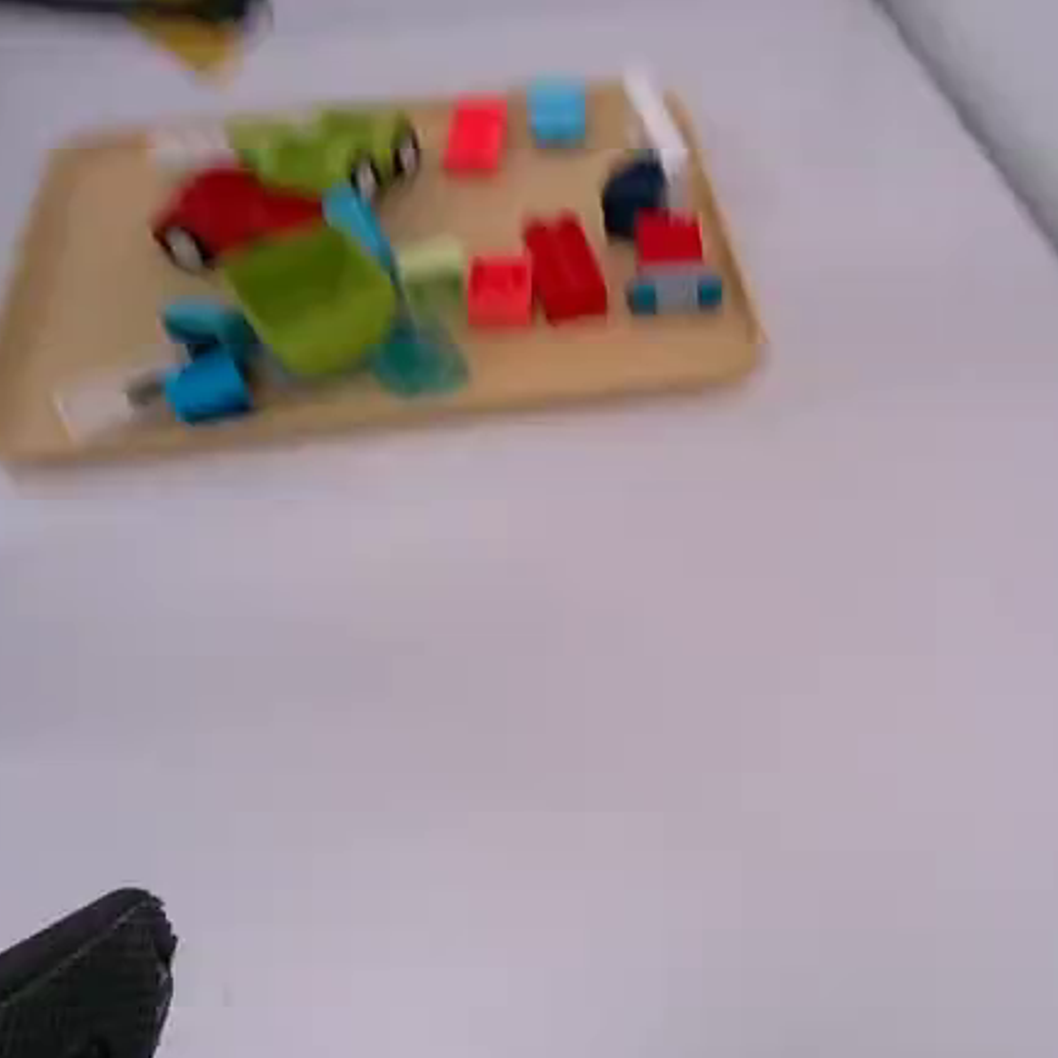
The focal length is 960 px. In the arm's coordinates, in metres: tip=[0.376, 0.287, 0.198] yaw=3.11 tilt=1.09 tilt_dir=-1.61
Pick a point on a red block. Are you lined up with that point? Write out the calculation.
Red block: pixel (566, 271)
Going straight down, the gripper lands: below the picture
Offset right in the picture ≈ -0.031 m
Offset up in the picture ≈ 0.385 m
Picture right, in the arm's axes = (cos(yaw), sin(yaw)) = (cos(3.11), sin(3.11)) = (-1.000, 0.032)
Picture up, in the arm's axes = (-sin(yaw), cos(yaw)) = (-0.032, -1.000)
Move = offset right × picture right + offset up × picture up = -0.031 × (-1.000, 0.032) + 0.385 × (-0.032, -1.000) = (0.019, -0.386) m
Target = tip + move = (0.376, 0.287) + (0.019, -0.386) = (0.395, -0.099) m
Distance to move = √(0.019² + (-0.386)²) = 0.386 m
Lined up (within 0.02 m)? 0.386 ≥ 0.02, so no
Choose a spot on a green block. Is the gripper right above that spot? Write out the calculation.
Green block: pixel (315, 301)
Going straight down, the gripper lands: below the picture
Offset right in the picture ≈ -0.155 m
Offset up in the picture ≈ 0.364 m
Picture right, in the arm's axes = (cos(yaw), sin(yaw)) = (cos(3.11), sin(3.11)) = (-1.000, 0.032)
Picture up, in the arm's axes = (-sin(yaw), cos(yaw)) = (-0.032, -1.000)
Move = offset right × picture right + offset up × picture up = -0.155 × (-1.000, 0.032) + 0.364 × (-0.032, -1.000) = (0.143, -0.369) m
Target = tip + move = (0.376, 0.287) + (0.143, -0.369) = (0.519, -0.082) m
Distance to move = √(0.143² + (-0.369)²) = 0.396 m
Lined up (within 0.02 m)? 0.396 ≥ 0.02, so no
